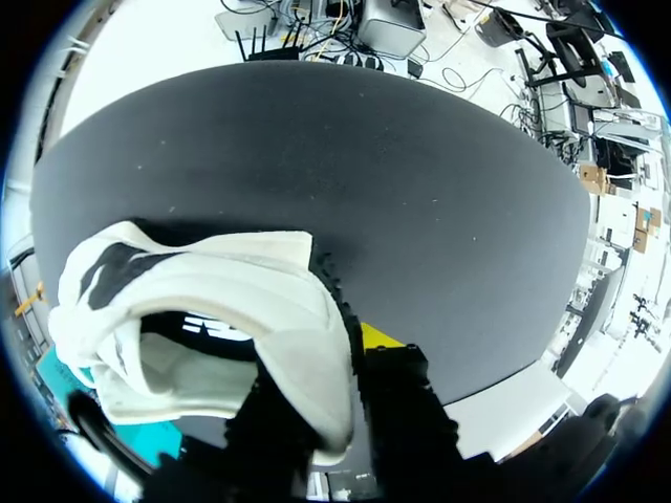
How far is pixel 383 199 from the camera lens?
6.20 inches

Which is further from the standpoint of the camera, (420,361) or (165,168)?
(165,168)

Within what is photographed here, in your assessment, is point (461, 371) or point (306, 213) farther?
point (461, 371)

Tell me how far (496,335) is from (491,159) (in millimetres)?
227

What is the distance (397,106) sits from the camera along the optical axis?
139 millimetres

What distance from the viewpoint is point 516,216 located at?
0.181 meters

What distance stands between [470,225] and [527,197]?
0.102m

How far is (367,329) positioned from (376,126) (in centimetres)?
13.5

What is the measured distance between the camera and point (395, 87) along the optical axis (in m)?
0.135

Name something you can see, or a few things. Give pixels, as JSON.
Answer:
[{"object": "shoe", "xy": [209, 282]}]

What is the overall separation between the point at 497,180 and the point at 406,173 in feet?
0.339

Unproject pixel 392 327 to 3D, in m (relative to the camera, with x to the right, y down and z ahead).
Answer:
(0.048, 0.075, 0.191)

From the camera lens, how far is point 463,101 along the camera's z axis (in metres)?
0.143

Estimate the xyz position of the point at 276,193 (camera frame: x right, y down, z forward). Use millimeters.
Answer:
(-45, -37, 146)

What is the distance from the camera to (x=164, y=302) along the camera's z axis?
78mm

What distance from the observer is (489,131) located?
153mm

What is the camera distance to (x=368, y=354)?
8.2 cm
